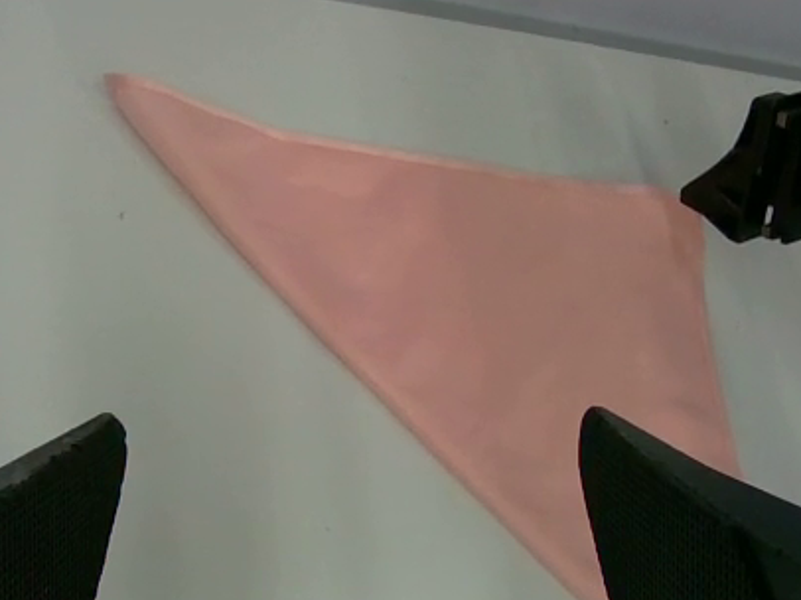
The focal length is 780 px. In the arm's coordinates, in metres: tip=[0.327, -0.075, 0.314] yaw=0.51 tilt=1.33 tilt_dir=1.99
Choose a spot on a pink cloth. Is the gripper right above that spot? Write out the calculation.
Pink cloth: at (502, 302)
Going straight down, the gripper lands at: (151, 588)
Offset right in the picture ~ 0.225 m
Offset up in the picture ~ 0.202 m
Picture right, in the arm's axes = (cos(yaw), sin(yaw)) = (cos(0.51), sin(0.51)) = (0.873, 0.488)
Picture up, in the arm's axes = (-sin(yaw), cos(yaw)) = (-0.488, 0.873)
Move = offset right * picture right + offset up * picture up = 0.225 * (0.873, 0.488) + 0.202 * (-0.488, 0.873) = (0.098, 0.286) m
New position = tip + move = (0.327, -0.075) + (0.098, 0.286) = (0.425, 0.211) m
Length of the move = sqrt(0.098**2 + 0.286**2) = 0.302 m
Lined up (within 0.02 m)? 0.302 >= 0.02, so no
